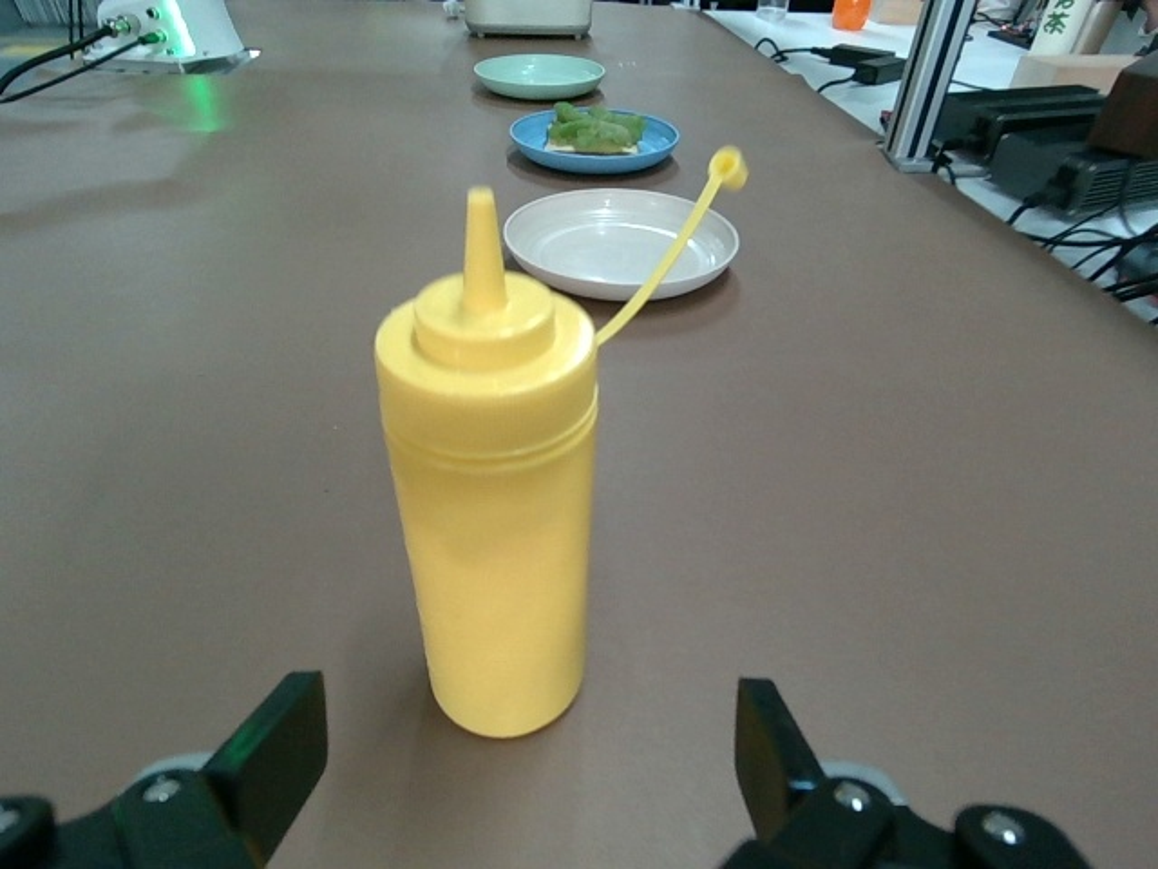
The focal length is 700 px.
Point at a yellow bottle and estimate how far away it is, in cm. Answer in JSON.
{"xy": [484, 357], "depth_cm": 16.9}
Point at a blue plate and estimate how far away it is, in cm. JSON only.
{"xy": [529, 131], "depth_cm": 83.4}
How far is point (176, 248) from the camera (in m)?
0.603
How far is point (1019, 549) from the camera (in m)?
0.352
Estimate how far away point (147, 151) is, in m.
0.799
